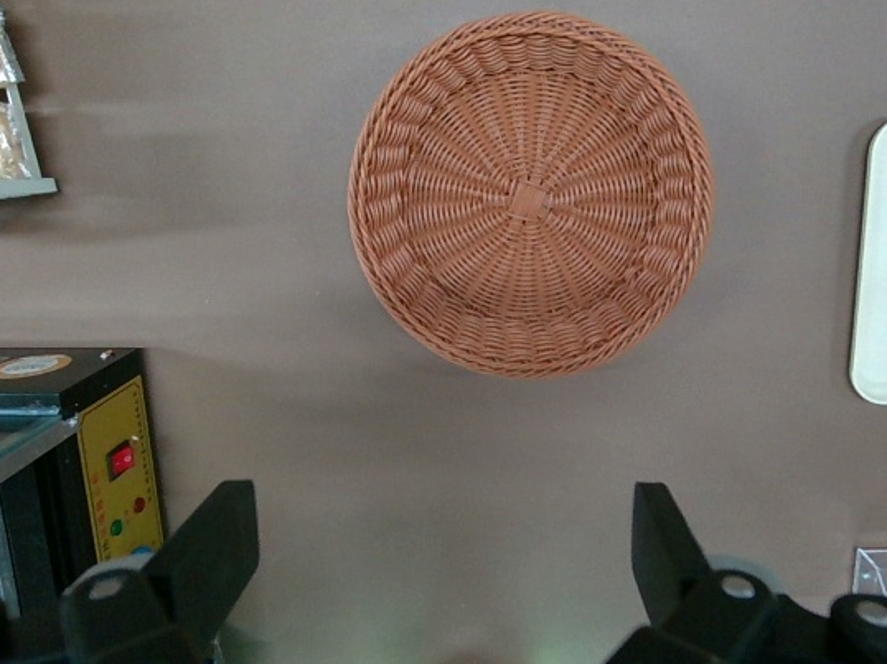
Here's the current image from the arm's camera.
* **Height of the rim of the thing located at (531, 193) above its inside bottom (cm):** 4.4
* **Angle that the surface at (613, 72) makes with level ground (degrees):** 60
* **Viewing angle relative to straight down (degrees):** 17
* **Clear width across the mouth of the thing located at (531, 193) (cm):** 27.5
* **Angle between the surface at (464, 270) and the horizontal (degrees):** 1
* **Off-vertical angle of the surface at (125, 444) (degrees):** 0
